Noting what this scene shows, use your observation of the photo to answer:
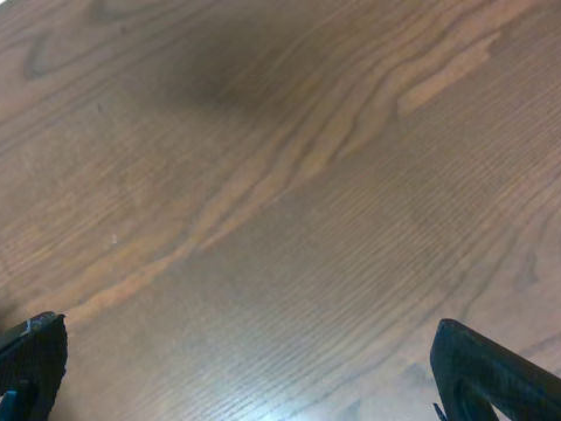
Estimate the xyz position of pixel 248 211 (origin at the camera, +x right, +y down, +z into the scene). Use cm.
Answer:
(-3.0, 0.1, 35.0)

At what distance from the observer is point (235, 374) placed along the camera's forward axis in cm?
33.0

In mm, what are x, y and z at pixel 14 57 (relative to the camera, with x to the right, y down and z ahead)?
(-284, -163, 376)

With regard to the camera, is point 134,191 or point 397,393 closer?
point 397,393

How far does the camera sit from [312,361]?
13.03 inches

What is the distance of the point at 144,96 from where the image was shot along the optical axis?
36.8cm

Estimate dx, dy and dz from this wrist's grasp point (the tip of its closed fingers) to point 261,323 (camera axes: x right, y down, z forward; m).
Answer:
(-0.008, 0.065, 0.241)

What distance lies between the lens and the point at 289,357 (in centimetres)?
33.2

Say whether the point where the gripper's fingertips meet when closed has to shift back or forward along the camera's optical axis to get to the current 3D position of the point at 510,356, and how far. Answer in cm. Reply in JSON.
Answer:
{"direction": "back", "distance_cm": 1.9}

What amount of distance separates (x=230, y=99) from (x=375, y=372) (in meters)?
0.279

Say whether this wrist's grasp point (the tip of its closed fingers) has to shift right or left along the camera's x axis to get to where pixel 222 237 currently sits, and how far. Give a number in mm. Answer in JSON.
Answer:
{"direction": "left", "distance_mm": 44}

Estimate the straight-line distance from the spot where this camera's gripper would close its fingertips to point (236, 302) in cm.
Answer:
25.1

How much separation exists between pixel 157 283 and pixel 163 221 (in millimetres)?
58

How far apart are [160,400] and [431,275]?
26.2 centimetres

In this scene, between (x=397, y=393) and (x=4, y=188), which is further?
(x=4, y=188)

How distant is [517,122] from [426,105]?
8.0 cm

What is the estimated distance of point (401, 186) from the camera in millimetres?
352

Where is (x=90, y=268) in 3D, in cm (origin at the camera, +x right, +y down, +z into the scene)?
(-18.0, 5.5, 34.4)

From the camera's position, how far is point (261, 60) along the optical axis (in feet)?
1.218

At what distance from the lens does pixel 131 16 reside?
0.380 meters

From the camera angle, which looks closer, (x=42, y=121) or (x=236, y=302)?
(x=236, y=302)

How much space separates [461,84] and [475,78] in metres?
0.014

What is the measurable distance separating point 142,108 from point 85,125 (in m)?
0.060

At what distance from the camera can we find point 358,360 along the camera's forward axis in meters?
0.331

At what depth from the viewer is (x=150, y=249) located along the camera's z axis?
0.346 m
